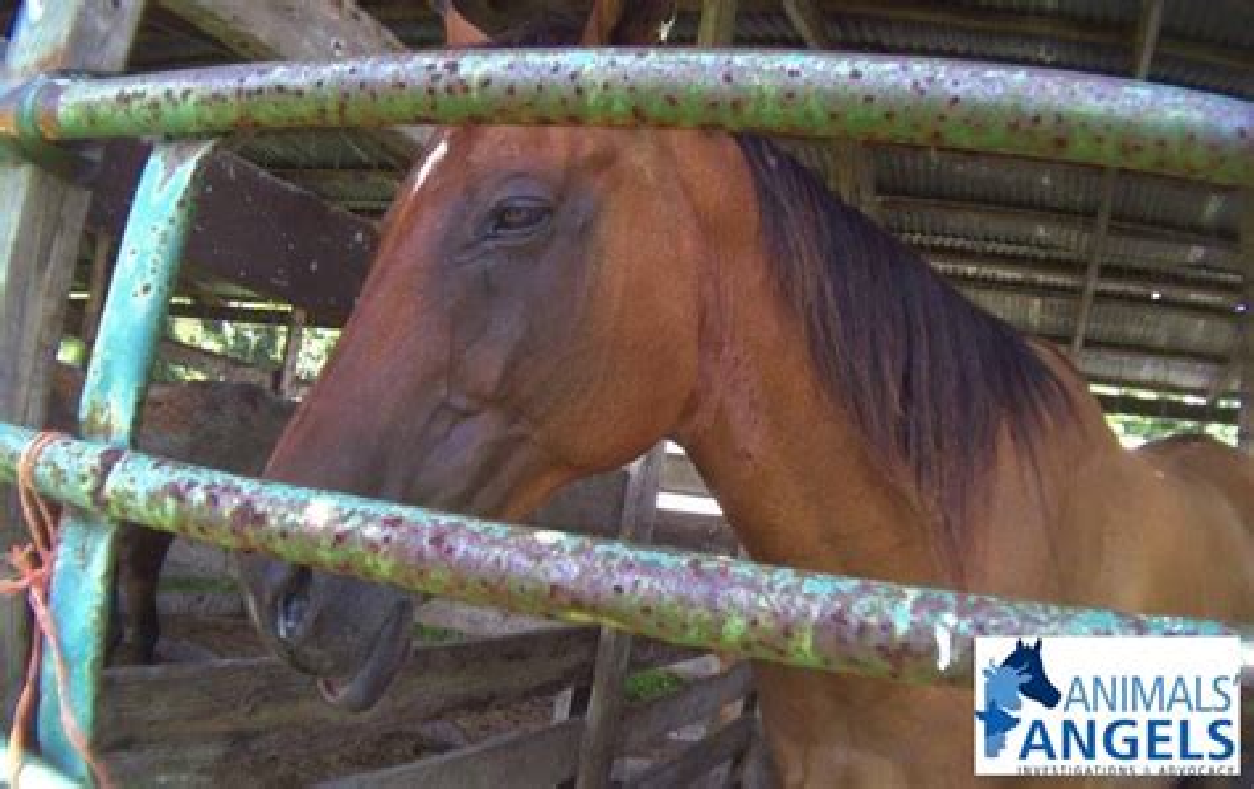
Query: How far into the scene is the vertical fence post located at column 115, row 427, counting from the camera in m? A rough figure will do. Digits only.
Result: 1.2
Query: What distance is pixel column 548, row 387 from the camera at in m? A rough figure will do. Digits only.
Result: 1.5
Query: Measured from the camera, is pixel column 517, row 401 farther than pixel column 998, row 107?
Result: Yes
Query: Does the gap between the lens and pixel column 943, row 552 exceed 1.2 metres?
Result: Yes
